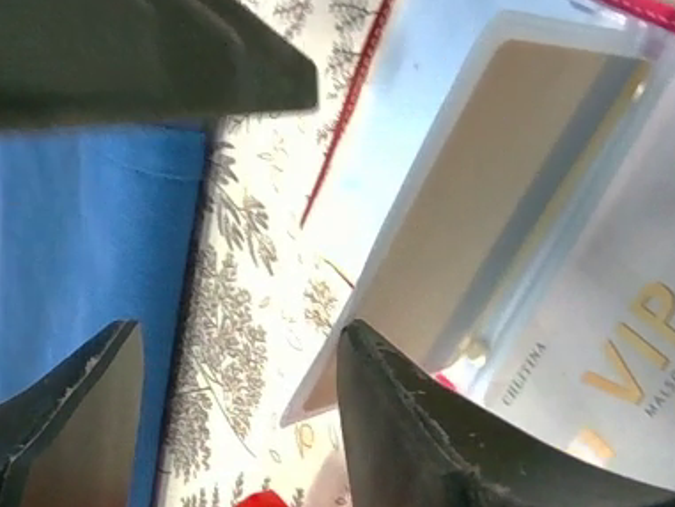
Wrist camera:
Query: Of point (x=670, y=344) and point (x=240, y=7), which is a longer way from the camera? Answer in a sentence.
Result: I'd go with point (x=240, y=7).
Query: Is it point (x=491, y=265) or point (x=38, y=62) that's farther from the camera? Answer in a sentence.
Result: That would be point (x=491, y=265).
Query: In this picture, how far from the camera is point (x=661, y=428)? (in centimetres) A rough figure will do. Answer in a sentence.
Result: The depth is 16 cm.
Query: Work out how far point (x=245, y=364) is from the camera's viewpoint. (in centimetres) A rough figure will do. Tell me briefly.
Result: 29 cm.
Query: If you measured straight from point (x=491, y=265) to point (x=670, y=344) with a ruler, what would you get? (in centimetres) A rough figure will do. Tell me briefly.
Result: About 4 cm apart.
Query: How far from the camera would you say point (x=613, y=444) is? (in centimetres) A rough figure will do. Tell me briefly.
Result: Roughly 16 cm.
